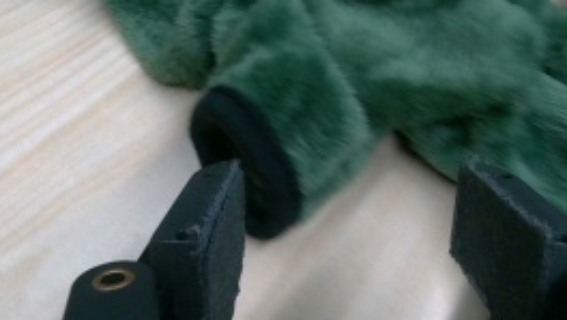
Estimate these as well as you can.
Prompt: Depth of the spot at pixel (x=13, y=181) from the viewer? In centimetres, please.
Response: roughly 15.9 cm

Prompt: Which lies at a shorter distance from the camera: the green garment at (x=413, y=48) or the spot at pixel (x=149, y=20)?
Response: the green garment at (x=413, y=48)

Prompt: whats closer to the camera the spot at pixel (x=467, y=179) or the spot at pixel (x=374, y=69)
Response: the spot at pixel (x=467, y=179)

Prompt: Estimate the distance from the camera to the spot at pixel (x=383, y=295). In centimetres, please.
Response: roughly 14.9 cm

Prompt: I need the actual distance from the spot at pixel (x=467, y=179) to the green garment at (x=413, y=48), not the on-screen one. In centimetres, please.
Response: roughly 7.3 cm

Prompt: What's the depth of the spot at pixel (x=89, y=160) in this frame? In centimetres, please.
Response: roughly 16.6 cm

